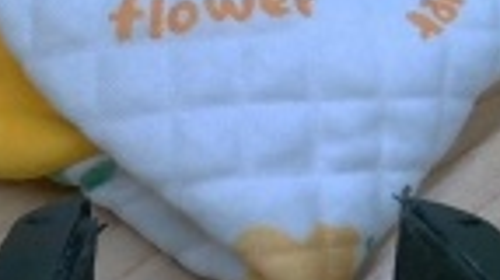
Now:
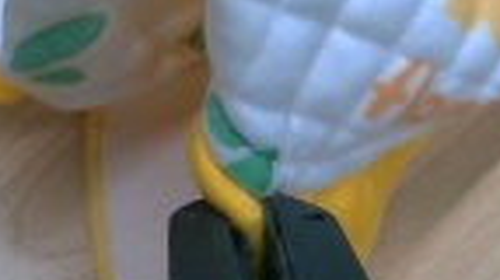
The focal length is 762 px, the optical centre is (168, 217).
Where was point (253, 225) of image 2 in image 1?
moved
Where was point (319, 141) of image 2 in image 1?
moved
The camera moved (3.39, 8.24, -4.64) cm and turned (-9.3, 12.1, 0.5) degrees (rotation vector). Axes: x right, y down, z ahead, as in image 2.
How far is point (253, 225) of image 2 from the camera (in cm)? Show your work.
Match in image 1: it moved, so can't triangulate
Depth ≈ 10.3 cm
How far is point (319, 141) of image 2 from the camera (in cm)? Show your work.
Match in image 1: it moved, so can't triangulate
Depth ≈ 10.3 cm
